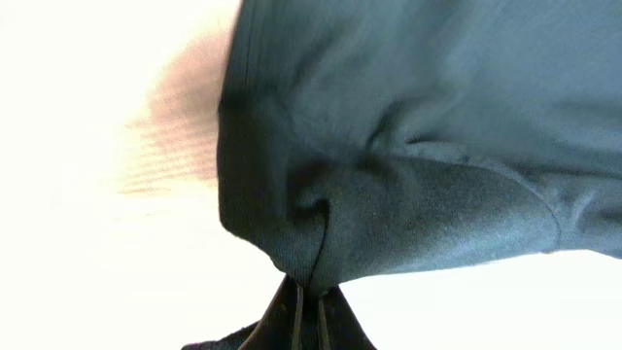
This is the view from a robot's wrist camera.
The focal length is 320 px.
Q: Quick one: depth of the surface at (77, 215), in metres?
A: Somewhere near 0.207 m.
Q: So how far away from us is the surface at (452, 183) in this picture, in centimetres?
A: Close to 20.2 cm.
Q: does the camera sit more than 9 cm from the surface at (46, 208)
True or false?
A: True
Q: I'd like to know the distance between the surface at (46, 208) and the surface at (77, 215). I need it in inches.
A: They're about 0.8 in apart.
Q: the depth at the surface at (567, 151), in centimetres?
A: Depth: 20.0 cm.
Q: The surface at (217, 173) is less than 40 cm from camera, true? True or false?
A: True
